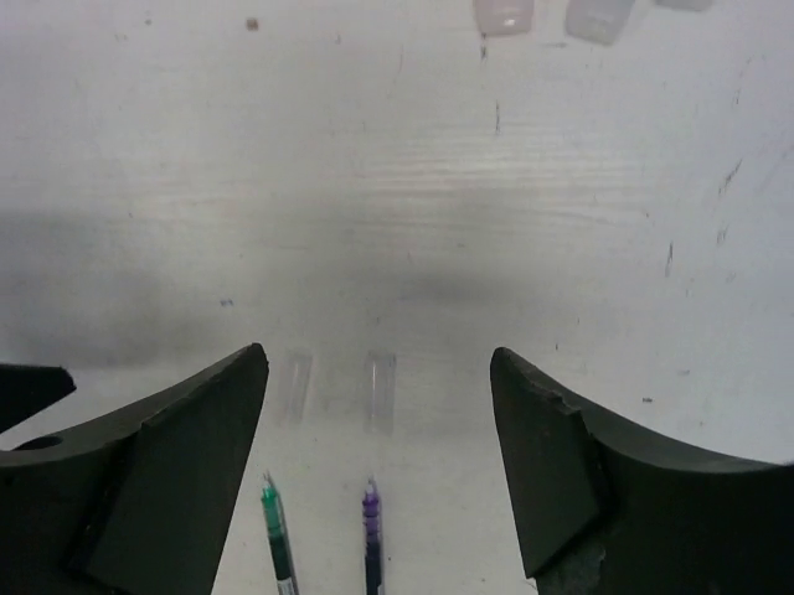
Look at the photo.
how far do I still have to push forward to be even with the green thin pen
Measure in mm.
About 5 mm along the axis.

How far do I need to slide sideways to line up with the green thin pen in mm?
Estimate: 66 mm left.

